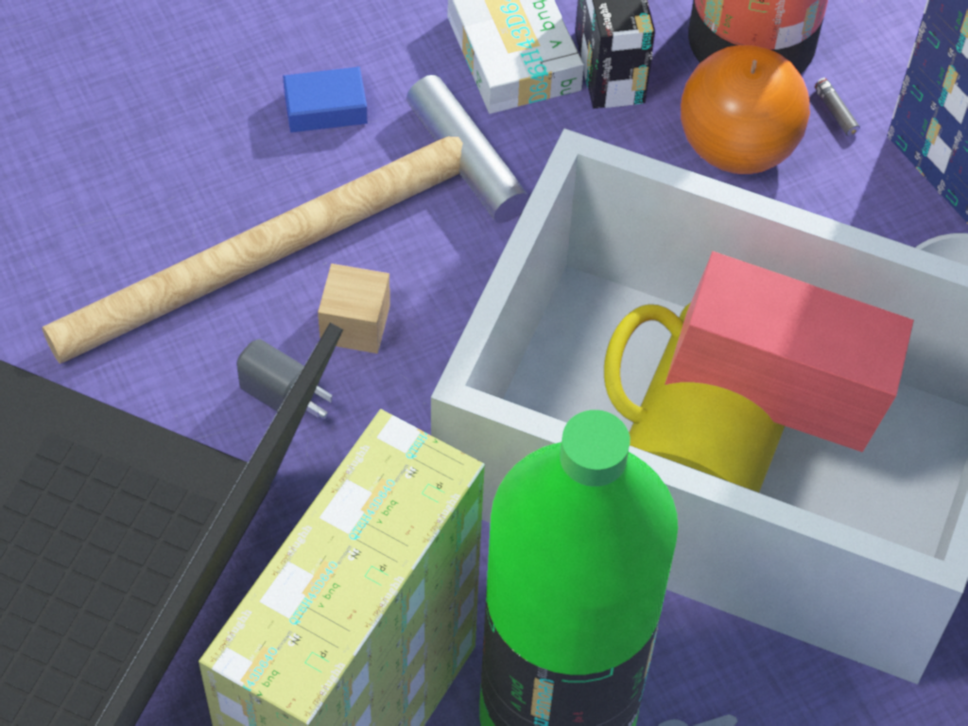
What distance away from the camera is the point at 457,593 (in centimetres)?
112.4

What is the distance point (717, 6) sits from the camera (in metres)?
1.400

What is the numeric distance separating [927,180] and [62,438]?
578 millimetres

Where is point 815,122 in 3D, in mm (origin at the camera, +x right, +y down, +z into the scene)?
(220, -160, 1435)

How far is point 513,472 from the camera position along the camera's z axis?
1.018 meters

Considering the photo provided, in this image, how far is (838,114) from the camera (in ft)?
4.685

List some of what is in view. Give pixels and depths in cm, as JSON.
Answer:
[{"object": "charger", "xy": [271, 376], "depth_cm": 127.9}, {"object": "block", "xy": [793, 350], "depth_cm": 118.9}]

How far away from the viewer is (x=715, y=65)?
4.488ft

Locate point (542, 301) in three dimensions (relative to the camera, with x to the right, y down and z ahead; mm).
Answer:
(36, -38, 1326)

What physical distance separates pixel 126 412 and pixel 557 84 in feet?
1.195

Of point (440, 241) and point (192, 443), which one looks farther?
point (440, 241)

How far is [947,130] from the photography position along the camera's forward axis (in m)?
1.363

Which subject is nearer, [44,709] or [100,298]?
[44,709]

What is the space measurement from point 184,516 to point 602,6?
1.391ft

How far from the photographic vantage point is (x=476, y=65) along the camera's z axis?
4.685 feet

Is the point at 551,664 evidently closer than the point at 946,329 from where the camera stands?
Yes

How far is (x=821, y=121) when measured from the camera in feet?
4.709

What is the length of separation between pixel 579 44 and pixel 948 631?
0.470 meters
